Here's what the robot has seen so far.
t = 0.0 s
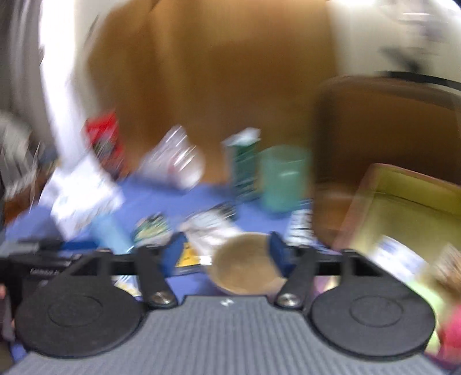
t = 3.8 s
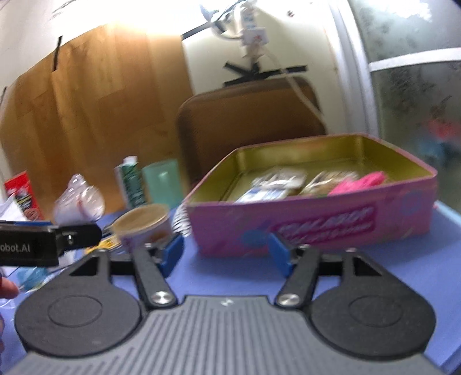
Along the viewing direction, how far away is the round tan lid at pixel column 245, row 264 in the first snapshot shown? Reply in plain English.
It's roughly 212 mm from the lens.
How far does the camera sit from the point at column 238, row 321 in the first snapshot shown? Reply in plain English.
Maybe 47 mm.
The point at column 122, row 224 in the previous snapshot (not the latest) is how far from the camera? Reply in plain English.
I'd estimate 389 mm.
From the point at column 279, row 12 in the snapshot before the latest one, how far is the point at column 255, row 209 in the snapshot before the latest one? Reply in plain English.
approx 378 mm
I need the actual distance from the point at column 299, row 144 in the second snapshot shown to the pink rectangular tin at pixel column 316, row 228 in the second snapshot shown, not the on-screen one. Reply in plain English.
I'd say 315 mm.
